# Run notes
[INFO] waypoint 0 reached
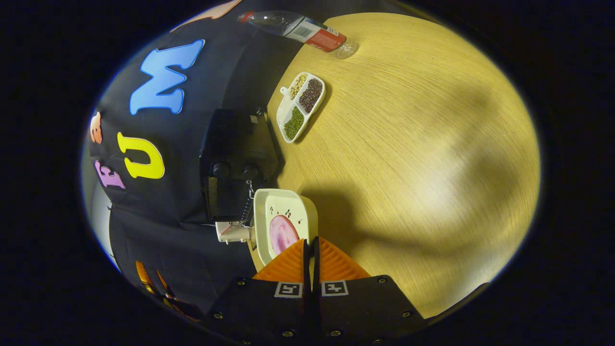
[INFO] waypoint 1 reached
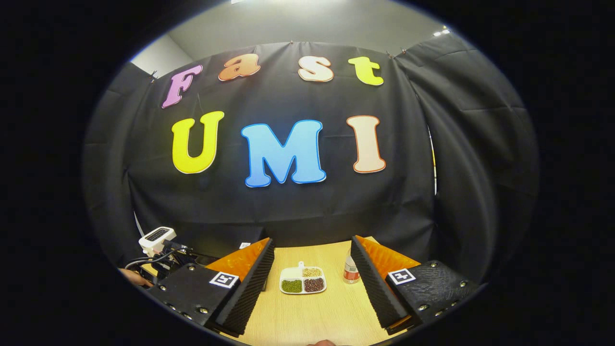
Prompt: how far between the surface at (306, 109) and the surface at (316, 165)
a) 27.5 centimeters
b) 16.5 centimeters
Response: a)

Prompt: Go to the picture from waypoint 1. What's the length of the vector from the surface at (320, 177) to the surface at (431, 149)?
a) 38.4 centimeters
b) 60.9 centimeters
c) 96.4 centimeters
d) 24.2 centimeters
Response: b)

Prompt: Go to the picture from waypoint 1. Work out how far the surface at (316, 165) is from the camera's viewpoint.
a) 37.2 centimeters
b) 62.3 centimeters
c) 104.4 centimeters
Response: b)

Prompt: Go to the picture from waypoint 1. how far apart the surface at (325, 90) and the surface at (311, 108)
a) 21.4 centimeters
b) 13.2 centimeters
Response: b)

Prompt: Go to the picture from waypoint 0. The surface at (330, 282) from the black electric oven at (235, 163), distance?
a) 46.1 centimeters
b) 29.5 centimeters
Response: b)

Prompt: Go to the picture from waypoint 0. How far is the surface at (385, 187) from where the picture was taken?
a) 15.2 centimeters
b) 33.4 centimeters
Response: a)

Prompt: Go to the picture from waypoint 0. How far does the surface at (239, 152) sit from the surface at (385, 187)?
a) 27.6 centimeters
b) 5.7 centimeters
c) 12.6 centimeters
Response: a)

